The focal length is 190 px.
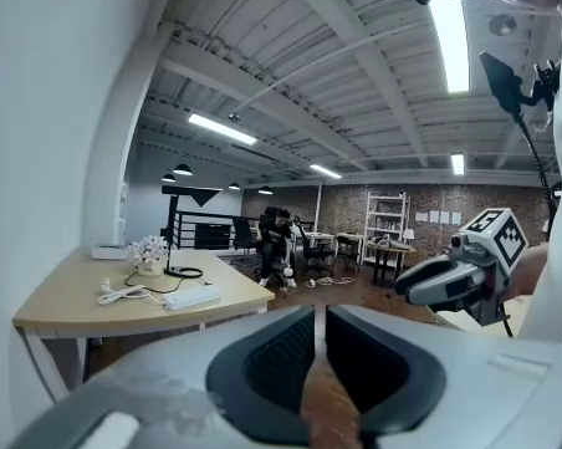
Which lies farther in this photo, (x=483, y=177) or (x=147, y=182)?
(x=147, y=182)

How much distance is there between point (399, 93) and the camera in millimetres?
1665

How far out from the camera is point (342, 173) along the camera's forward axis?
15.422 ft

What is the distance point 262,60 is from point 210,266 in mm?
2343

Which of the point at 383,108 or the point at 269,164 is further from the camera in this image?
the point at 269,164

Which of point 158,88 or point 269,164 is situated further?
point 269,164

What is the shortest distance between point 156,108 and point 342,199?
4.823 m

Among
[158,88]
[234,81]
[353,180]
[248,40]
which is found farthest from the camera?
[353,180]

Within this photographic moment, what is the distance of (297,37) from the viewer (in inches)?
56.09

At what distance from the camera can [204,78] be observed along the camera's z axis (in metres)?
1.813

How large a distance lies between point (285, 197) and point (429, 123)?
4.135m

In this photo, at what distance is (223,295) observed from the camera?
79.9 cm

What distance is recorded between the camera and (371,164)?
4.236 metres

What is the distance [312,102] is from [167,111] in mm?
2842

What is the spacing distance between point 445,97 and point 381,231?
3156 millimetres

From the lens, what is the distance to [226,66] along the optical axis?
185.5 centimetres

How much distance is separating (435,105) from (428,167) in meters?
2.120

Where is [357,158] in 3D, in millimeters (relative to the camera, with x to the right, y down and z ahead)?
(1684, -1472, 3791)

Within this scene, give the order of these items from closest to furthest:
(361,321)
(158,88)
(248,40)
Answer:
1. (361,321)
2. (248,40)
3. (158,88)

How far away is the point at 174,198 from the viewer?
0.959m

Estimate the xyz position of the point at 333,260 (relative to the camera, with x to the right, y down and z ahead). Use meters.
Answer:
(1.128, 0.799, 3.945)

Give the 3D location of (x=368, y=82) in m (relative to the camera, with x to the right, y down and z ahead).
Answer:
(1.060, -1.801, 1.823)

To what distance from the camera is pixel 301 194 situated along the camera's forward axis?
17.105 ft
